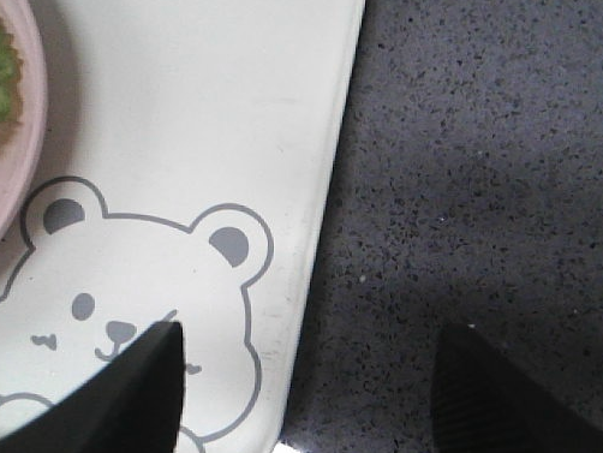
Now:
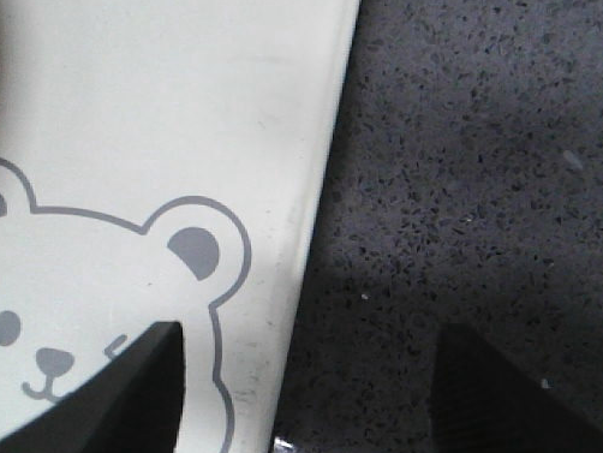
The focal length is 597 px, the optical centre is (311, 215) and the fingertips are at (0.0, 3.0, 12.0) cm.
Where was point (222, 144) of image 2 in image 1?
[251, 164]
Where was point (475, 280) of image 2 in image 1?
[447, 265]
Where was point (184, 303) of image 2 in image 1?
[221, 285]
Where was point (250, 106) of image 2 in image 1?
[271, 135]
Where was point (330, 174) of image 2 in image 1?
[334, 185]
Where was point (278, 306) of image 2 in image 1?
[295, 285]
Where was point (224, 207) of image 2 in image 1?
[252, 211]
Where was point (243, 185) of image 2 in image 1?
[266, 195]
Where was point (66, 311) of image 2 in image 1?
[130, 293]
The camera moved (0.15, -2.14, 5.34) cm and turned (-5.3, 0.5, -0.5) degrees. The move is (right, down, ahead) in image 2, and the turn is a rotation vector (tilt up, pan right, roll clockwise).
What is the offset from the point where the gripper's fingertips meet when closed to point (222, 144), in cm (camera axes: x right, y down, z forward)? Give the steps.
Same point in image 1: (251, 164)
Lens distortion: small
Corrected for the turn = (251, 164) rotated by (5.3, -0.5, 0.5) degrees = (246, 107)
Disparity in y = 107 − 144 = -37 px
Pixels from centre = 107 − 215 = -108 px
Depth = (focal length × move down − pixels from centre × move ahead) ÷ disparity = (597 × (-2.14) − (-108) × 5.34) ÷ (-37) = (-1277.58 − (-576.72)) ÷ (-37) = -700.86 ÷ (-37) = 18.9 cm
Right of the camera = (x − centre x) × depth ÷ focal length = (222 − 311) × 18.9 ÷ 597 = -2.8 cm
Down from the camera = (y − centre y) × depth ÷ focal length = (144 − 215) × 18.9 ÷ 597 = -2.2 cm
Offset = (right, down, depth) − fingertips = (-2.8, -2.2, 18.9) − (0.0, 3.0, 12.0) = (-2.8, -5.2, 6.9) cm
Would the fingertips close on that exact spot? no
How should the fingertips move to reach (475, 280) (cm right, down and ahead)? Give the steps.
Same point in image 1: (447, 265)
Lens distortion: small
Corrected for the turn = (447, 265) rotated by (5.3, -0.5, 0.5) degrees = (441, 211)
Disparity in y = 211 − 280 = -69 px
Pixels from centre = 211 − 215 = -4 px
Depth = (focal length × move down − pixels from centre × move ahead) ÷ disparity = (597 × (-2.14) − (-4) × 5.34) ÷ (-69) = (-1277.58 − (-21.36)) ÷ (-69) = -1256.22 ÷ (-69) = 18.2 cm
Right of the camera = (x − centre x) × depth ÷ focal length = (475 − 311) × 18.2 ÷ 597 = 5.0 cm
Down from the camera = (y − centre y) × depth ÷ focal length = (280 − 215) × 18.2 ÷ 597 = 2.0 cm
Offset = (right, down, depth) − fingertips = (5.0, 2.0, 18.2) − (0.0, 3.0, 12.0) = (5.0, -1.0, 6.2) cm
Would the fingertips close on that exact spot? no
